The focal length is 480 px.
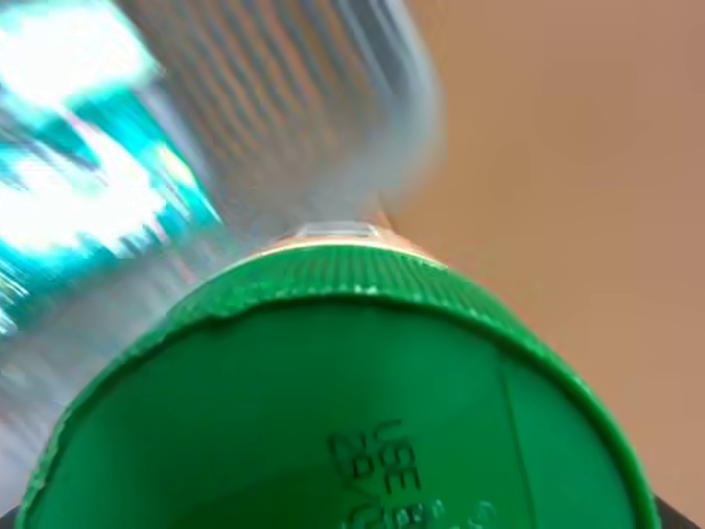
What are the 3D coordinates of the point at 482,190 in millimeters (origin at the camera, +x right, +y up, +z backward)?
(159, 91, -583)

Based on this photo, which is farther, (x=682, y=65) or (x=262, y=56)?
(x=682, y=65)

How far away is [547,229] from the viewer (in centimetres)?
55.9

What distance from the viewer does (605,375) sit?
621mm

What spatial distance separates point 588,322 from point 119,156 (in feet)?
1.813

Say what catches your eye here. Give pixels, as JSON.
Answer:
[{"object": "green lid", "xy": [323, 397]}]

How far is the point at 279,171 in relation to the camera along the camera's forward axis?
0.411m

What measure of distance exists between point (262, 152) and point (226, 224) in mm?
72

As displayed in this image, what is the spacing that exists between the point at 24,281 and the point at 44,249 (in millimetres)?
27

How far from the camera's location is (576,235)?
54.1cm

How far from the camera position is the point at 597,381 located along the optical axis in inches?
25.00

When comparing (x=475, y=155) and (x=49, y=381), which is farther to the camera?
(x=475, y=155)

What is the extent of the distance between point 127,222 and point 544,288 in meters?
0.485

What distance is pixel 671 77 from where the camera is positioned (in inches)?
15.98

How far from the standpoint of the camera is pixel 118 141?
1.297 feet

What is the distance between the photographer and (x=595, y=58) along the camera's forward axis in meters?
0.434

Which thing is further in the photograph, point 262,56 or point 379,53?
point 262,56

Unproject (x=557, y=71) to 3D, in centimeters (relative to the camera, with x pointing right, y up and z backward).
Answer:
(19.9, 18.8, -46.0)
